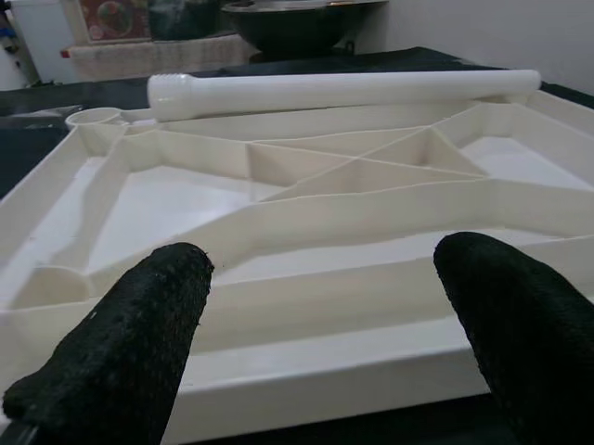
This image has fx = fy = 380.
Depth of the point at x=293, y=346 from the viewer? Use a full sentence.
Along the camera's viewing axis, the point at x=293, y=346 is 16.1 centimetres out.
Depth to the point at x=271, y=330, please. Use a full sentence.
From the viewpoint of this photo, the point at x=271, y=330 is 16.4 centimetres away.
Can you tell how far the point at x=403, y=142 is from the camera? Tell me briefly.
The point at x=403, y=142 is at a depth of 30.5 centimetres.
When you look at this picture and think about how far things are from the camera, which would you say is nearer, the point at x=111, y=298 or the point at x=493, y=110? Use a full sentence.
Out of the point at x=111, y=298 and the point at x=493, y=110, closest to the camera is the point at x=111, y=298.
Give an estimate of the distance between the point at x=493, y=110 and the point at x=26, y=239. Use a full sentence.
The estimated distance from the point at x=26, y=239 to the point at x=493, y=110 is 38.6 centimetres.
